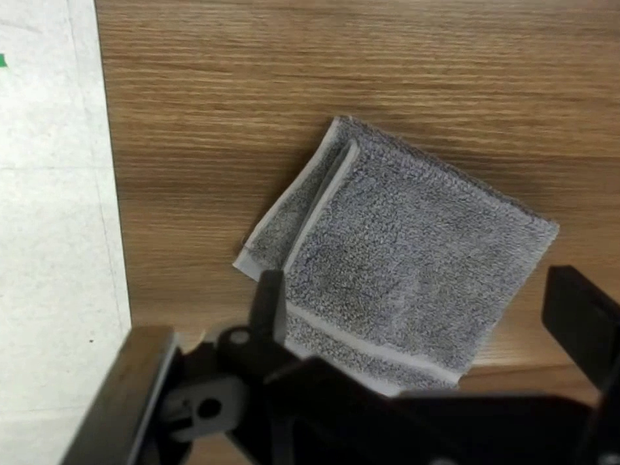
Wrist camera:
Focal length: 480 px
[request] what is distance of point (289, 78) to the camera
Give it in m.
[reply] Roughly 0.298m from the viewpoint.
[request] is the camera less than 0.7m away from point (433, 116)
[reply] yes
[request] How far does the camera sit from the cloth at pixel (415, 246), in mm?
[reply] 335mm from the camera.
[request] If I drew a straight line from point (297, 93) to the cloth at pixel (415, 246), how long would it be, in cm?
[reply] It comes to 13.2cm.
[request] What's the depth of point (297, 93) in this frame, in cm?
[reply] Around 30.2cm.
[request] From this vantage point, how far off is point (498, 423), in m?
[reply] Maybe 0.086m.
